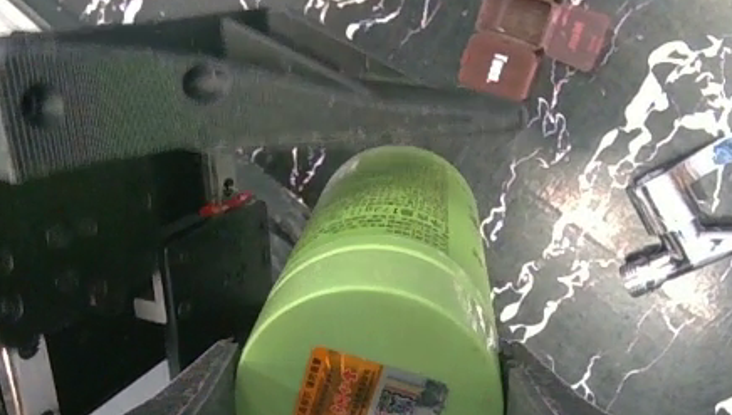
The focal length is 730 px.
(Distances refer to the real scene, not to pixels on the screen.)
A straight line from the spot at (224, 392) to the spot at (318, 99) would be 0.069m long.
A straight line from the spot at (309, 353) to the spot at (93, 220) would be 0.068m long.
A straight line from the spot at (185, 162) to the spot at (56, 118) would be 0.068m long.
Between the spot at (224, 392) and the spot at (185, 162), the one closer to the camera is the spot at (224, 392).
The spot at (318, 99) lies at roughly 0.162m from the camera.
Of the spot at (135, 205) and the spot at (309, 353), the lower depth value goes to the spot at (309, 353).
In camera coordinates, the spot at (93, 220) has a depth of 0.166m.
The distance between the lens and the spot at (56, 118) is 0.134m.
